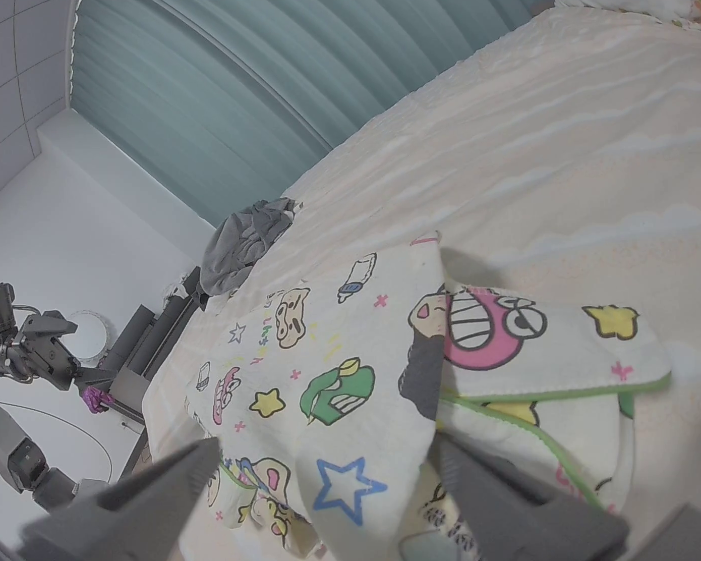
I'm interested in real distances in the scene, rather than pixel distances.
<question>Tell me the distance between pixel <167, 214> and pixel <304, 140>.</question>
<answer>Approx. 5.4 feet</answer>
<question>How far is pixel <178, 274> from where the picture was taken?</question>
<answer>Approx. 7.4 feet</answer>
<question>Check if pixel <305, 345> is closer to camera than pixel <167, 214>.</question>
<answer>Yes</answer>
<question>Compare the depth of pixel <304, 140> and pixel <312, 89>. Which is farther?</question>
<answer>Pixel <304, 140></answer>
